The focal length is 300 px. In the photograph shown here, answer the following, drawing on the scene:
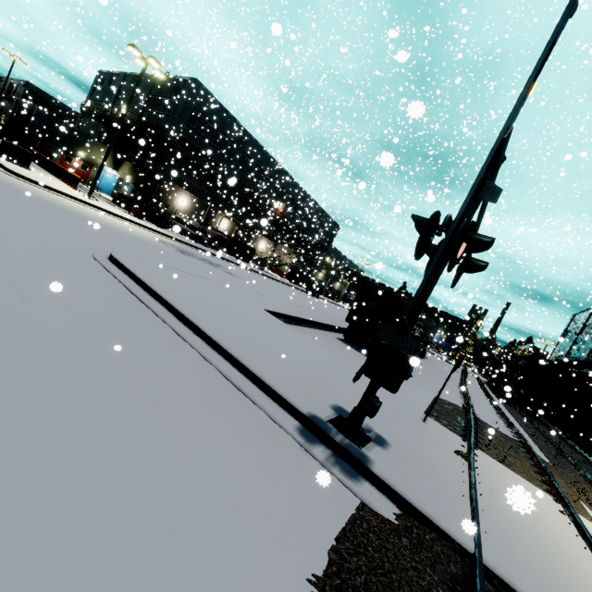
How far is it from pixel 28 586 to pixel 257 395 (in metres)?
3.59

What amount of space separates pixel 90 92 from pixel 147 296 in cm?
5319

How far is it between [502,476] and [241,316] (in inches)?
305

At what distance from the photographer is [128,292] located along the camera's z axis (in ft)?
23.7

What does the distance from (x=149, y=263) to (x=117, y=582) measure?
380 inches

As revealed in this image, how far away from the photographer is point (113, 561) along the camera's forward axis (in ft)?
6.59

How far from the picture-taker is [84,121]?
140 ft

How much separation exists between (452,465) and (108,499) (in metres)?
6.13

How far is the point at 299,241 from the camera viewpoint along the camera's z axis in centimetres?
5625

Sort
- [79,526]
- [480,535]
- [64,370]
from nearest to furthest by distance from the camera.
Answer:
[79,526], [64,370], [480,535]

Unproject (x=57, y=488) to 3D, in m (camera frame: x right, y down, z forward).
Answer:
(-1.83, 1.49, 2.28)

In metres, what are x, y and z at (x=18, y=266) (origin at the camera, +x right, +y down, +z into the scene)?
(-5.29, -0.56, 5.66)

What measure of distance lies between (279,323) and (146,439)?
8.17 m

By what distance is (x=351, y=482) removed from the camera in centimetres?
408

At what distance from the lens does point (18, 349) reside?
3.51 m

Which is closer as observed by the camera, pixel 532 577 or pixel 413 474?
pixel 532 577

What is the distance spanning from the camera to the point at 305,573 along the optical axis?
2598 millimetres

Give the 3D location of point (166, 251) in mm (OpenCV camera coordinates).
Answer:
(-7282, -2532, 16703)

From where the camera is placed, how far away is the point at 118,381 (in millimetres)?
3842

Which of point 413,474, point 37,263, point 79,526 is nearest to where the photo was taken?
point 79,526

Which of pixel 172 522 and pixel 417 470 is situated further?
pixel 417 470

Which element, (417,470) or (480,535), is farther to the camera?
(417,470)

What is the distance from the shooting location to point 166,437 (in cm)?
333
